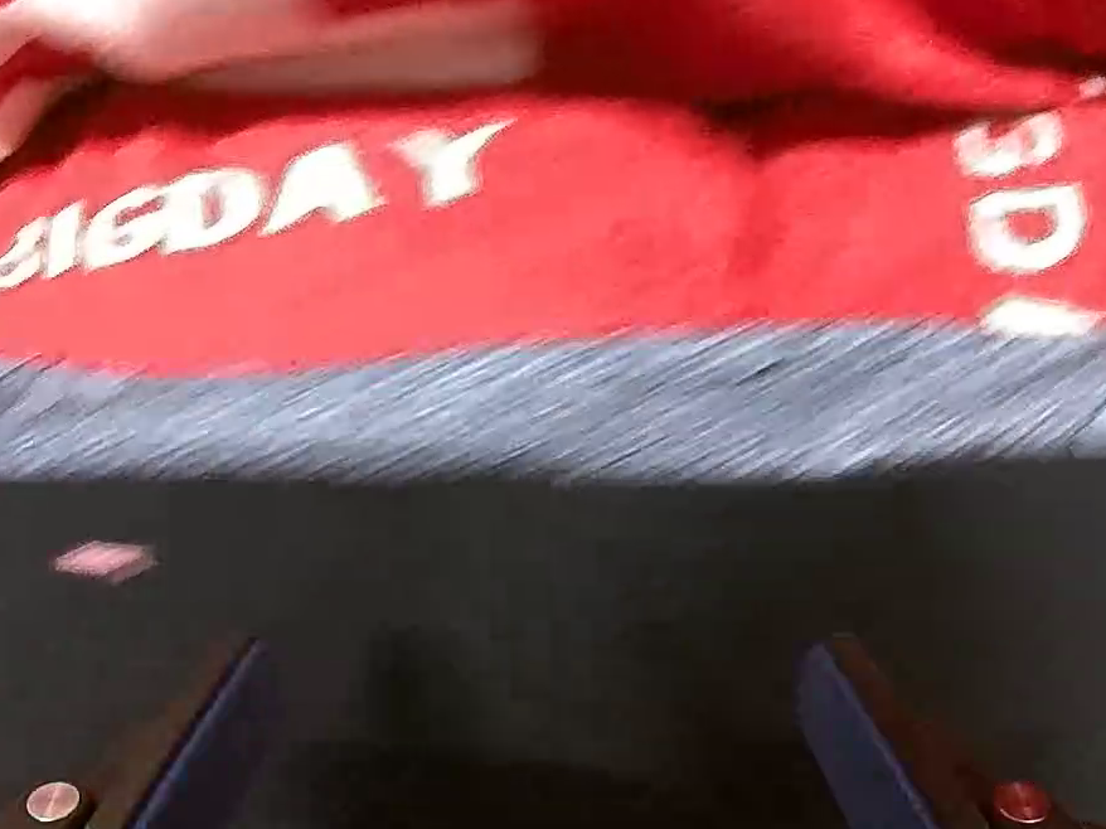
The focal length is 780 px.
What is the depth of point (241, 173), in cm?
23.2
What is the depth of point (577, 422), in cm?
18.8
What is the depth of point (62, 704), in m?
0.173
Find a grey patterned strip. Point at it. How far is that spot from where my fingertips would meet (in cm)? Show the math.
Where the fingertips would meet: pixel (530, 633), depth ≈ 13.1 cm
Grey patterned strip: pixel (751, 405), depth ≈ 18.4 cm
Forward = object depth - fingertip depth = 18.4 - 13.1 = 5.3 cm
Right of the fingertips ≈ 5.3 cm
Down from the fingertips ≈ -4.1 cm
Straight-line distance = √(forward² + right² + down²) = √(5.3² + 5.3² + (-4.1)²) = 8.5 cm
